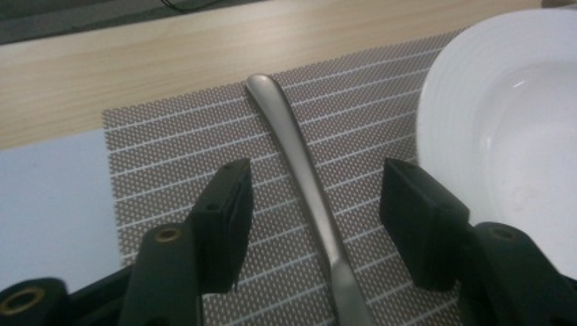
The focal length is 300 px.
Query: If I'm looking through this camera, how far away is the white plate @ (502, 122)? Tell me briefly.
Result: That's 14.7 centimeters.
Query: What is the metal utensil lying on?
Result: A striped placemat
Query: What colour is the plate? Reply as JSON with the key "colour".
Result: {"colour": "white"}
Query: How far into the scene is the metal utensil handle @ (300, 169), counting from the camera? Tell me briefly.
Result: 14.0 centimeters, roughly.
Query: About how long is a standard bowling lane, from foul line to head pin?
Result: About 18 metres (60 feet)
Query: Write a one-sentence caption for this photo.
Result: A robot gripper hovers over a metal utensil on a patterned placemat beside a dish.
